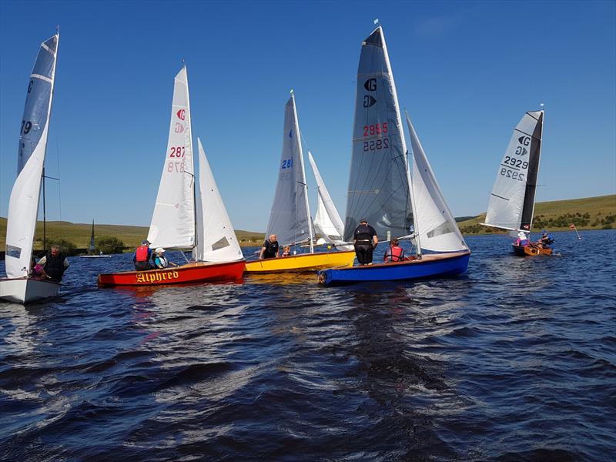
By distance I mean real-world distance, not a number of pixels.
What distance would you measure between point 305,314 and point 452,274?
916 centimetres

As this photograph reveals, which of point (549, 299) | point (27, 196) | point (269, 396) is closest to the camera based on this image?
point (269, 396)

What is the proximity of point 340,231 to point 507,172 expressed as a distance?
1576 centimetres

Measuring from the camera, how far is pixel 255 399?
599 centimetres

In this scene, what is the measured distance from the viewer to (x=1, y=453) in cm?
473

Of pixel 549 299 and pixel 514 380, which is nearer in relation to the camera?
pixel 514 380

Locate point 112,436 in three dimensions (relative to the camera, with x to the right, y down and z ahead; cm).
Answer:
(-242, 256, 503)

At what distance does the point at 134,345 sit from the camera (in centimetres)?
962

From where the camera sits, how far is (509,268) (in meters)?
23.7

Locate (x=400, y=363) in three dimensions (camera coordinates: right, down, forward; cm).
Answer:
(168, 241, 734)

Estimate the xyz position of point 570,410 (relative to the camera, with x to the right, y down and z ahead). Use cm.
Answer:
(344, 234, 530)

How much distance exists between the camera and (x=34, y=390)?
6.89 meters

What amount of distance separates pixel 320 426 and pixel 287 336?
4.74 metres

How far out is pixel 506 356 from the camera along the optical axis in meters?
7.58

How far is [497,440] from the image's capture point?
457 cm

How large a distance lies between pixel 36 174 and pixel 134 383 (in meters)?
13.3

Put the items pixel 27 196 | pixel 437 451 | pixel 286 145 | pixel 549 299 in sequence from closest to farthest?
pixel 437 451
pixel 549 299
pixel 27 196
pixel 286 145

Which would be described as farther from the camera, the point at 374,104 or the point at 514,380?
the point at 374,104

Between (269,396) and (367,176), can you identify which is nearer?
(269,396)

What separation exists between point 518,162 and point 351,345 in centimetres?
3187

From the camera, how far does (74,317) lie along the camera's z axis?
13.7 meters

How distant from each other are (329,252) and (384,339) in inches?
539

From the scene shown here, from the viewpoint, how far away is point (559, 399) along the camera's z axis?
5.62 metres
